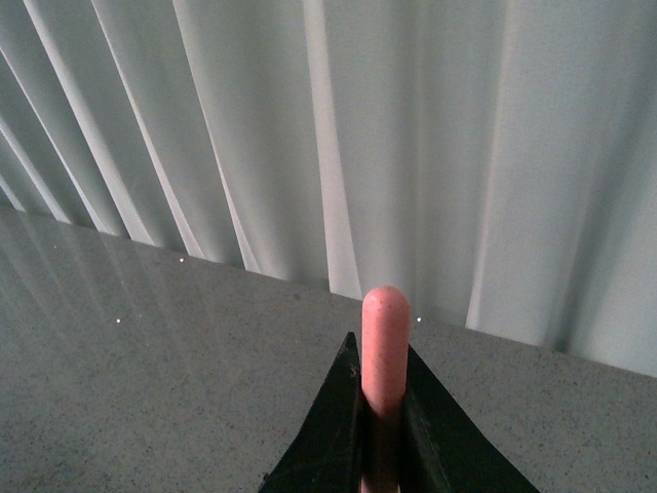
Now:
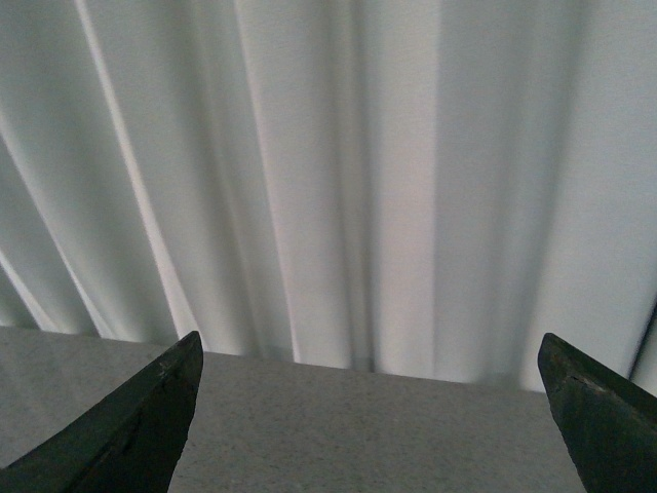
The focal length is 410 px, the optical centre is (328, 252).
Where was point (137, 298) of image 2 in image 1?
[290, 230]
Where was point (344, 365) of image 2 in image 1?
[537, 339]
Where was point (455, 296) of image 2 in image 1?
out of view
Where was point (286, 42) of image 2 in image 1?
out of view
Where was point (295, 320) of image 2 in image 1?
[487, 275]
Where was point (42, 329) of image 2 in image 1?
[191, 254]
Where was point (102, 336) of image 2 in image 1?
[248, 268]
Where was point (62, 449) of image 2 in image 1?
on the gripper
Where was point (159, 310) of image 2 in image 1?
[312, 247]
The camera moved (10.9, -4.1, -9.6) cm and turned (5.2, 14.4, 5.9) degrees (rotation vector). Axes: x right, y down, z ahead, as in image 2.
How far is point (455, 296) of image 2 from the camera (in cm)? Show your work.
In image 1: out of view, so can't triangulate
Estimated depth ~ 48.7 cm
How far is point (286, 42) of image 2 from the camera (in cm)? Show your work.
In image 1: out of view, so can't triangulate
Estimated depth ~ 37.2 cm
